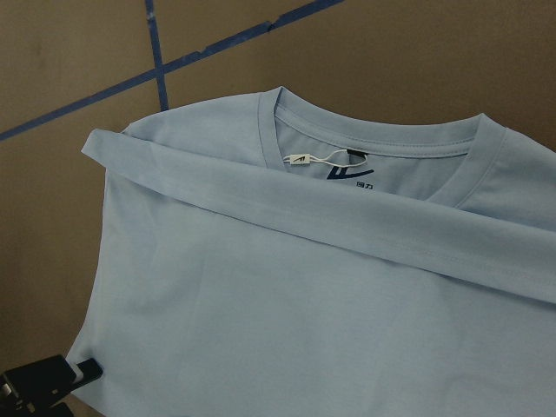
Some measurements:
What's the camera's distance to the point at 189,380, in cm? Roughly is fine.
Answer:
That's 38 cm.
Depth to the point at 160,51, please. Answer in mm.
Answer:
Roughly 401 mm from the viewpoint.
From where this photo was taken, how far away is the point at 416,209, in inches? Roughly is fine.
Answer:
The point at 416,209 sits about 12 in away.
